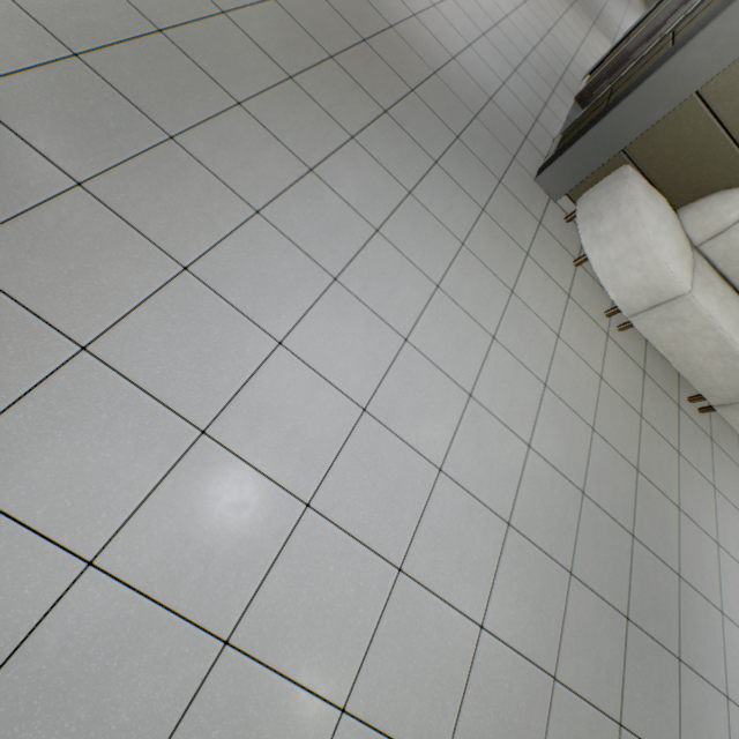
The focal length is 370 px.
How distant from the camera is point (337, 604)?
1427 millimetres

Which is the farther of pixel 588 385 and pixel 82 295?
pixel 588 385

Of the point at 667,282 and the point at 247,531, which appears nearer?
the point at 247,531

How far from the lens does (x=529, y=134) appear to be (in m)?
3.72

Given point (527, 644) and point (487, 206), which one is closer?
point (527, 644)

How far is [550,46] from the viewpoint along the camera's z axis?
16.4 ft

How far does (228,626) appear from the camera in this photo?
1241 mm

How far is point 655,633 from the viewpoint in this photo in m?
2.21

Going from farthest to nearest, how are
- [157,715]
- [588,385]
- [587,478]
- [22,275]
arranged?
[588,385] → [587,478] → [22,275] → [157,715]

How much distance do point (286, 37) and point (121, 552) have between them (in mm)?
3018

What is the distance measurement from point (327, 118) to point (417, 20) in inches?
80.1

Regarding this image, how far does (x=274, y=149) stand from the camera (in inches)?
80.2

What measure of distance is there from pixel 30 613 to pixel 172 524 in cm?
39

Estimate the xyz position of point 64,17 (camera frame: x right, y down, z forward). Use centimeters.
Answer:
(-140, -161, 169)

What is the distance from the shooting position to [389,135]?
259cm

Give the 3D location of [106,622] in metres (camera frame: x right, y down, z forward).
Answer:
(-0.79, 0.76, 1.11)

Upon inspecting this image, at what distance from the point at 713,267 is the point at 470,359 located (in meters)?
2.58

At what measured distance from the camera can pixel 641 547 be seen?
95.0 inches

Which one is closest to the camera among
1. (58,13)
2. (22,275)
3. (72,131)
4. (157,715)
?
(157,715)

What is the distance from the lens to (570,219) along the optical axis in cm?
343

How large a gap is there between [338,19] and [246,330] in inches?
107

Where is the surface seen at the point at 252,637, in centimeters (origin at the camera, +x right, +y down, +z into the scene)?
(-40, 92, 126)

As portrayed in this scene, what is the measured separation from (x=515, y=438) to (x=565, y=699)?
4.09 ft
